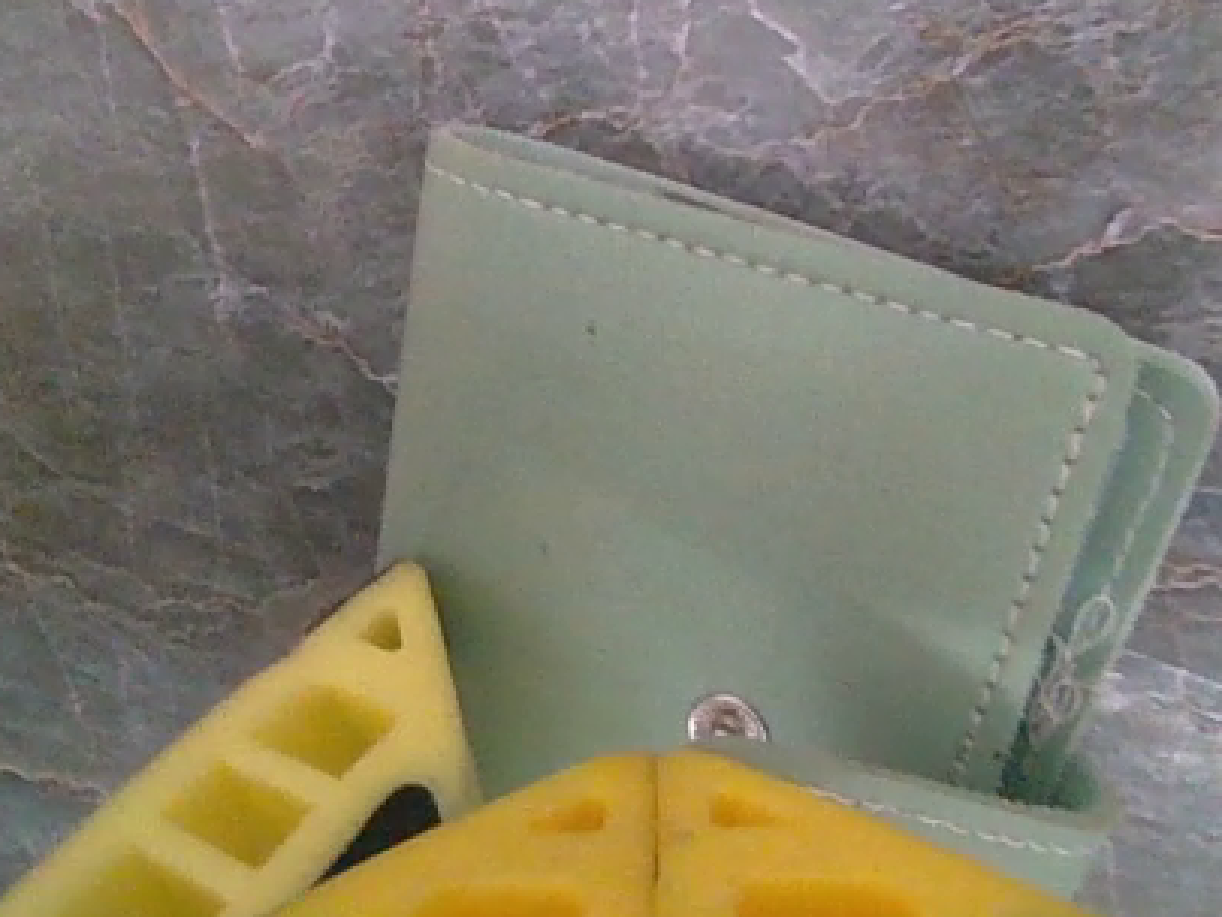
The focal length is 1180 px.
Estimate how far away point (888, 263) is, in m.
0.10
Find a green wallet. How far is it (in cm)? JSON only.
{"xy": [813, 505], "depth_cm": 10.8}
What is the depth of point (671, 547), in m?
0.12
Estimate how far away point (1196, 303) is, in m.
0.11
